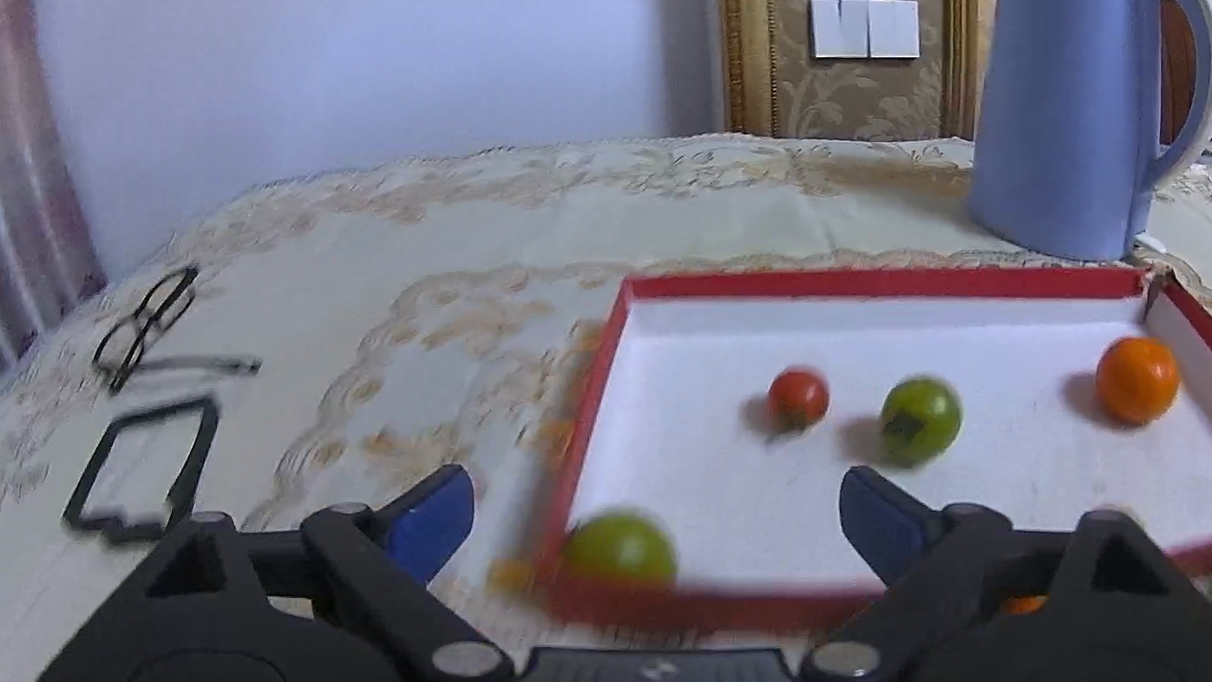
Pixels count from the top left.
Can the hand, opened 4 cm, get around the small red tomato at <799, 396>?
A: Yes B: No
A
How far is the green tomato at <922, 422> located from the small red tomato at <799, 396>?
A: 1 cm B: 5 cm C: 11 cm D: 3 cm
B
How far does the camera sit from the green fruit?
A: 19 cm B: 33 cm C: 11 cm D: 6 cm
A
Please give distance of the blue kettle at <1082, 89> from the red-rimmed white tray at <877, 282>.
A: 15 cm B: 21 cm
B
